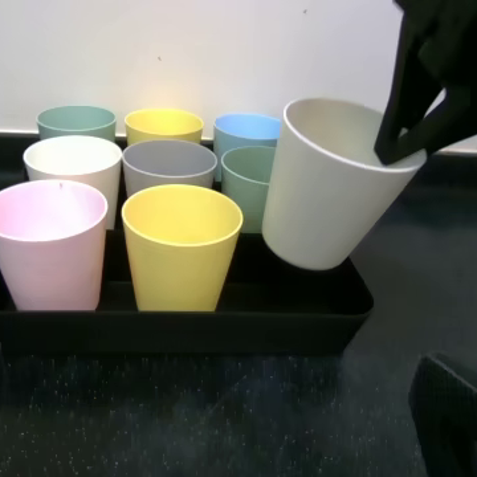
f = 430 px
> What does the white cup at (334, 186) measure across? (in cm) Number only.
6.8
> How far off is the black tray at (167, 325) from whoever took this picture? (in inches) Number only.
10.5
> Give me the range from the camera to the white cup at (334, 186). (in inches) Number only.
8.4
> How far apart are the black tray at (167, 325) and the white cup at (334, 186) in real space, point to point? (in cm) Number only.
12.8
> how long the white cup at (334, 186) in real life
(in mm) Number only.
99
